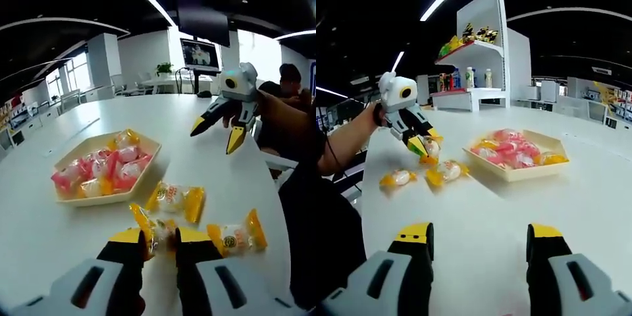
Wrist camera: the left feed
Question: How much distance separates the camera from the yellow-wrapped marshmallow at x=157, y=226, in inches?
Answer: ~3.7 inches

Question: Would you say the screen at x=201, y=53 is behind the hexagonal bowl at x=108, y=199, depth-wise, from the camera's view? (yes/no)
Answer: yes

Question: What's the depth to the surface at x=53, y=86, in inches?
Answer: ~163.1 inches

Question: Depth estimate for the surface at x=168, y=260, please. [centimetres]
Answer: ~11.6 centimetres

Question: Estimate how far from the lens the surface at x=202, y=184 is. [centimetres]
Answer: ~20.0 centimetres

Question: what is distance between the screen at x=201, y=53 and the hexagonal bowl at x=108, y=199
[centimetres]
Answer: ~110.8 centimetres

